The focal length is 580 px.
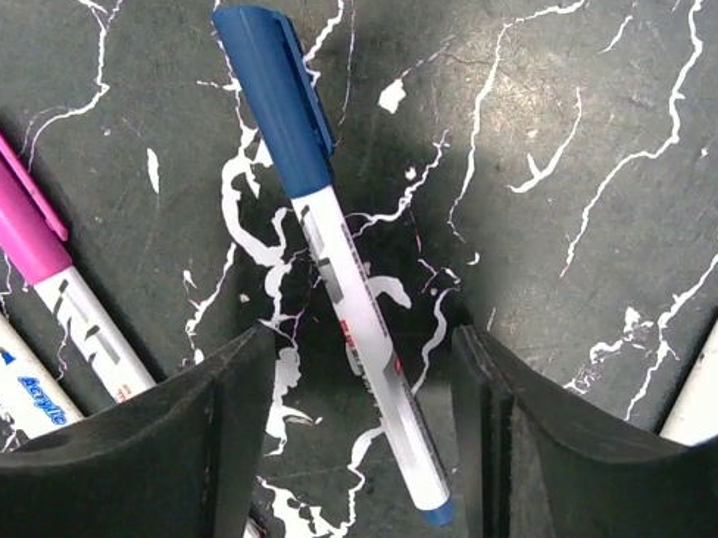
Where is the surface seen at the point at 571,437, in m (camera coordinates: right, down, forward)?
(0.028, 0.022, 0.073)

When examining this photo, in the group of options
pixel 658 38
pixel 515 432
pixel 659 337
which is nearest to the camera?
pixel 515 432

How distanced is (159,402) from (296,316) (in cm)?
6.1

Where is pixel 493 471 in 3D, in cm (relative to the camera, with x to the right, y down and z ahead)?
(2.2, 3.2, 9.1)

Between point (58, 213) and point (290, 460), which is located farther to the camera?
point (290, 460)

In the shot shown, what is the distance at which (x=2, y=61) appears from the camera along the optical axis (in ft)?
0.439

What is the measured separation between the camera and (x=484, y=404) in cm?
9.7

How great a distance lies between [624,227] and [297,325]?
0.283 feet

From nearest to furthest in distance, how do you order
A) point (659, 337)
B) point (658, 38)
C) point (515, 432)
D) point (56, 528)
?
1. point (56, 528)
2. point (515, 432)
3. point (658, 38)
4. point (659, 337)

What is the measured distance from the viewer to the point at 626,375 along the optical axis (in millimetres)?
153

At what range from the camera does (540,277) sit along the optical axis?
14.5 centimetres

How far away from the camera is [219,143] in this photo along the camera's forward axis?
13.8 cm

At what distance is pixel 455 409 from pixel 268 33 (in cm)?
9.2

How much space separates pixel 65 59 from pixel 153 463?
104mm

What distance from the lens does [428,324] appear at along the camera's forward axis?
150 millimetres

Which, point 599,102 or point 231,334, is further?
point 231,334

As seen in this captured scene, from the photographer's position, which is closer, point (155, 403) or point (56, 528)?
point (56, 528)

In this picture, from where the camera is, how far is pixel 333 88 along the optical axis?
0.132 m

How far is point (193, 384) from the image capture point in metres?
0.101

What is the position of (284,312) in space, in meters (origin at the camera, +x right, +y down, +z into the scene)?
(-0.019, 0.011, 0.151)

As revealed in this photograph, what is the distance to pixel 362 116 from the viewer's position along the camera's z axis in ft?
0.440

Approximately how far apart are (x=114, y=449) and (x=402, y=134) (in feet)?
0.303

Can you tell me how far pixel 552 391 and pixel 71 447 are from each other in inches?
2.80
